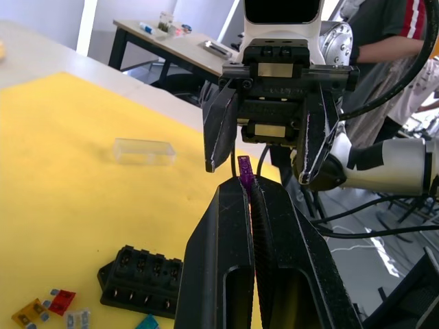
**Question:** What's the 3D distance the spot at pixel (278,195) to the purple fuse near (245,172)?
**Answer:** 19 mm

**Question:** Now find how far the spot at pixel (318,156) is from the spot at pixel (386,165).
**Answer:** 267 mm

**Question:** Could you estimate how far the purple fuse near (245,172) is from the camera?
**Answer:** 94 mm

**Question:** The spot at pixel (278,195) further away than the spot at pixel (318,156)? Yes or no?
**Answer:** no

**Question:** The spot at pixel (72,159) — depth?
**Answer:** 349 mm

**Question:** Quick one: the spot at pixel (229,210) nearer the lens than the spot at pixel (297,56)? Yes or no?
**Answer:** yes

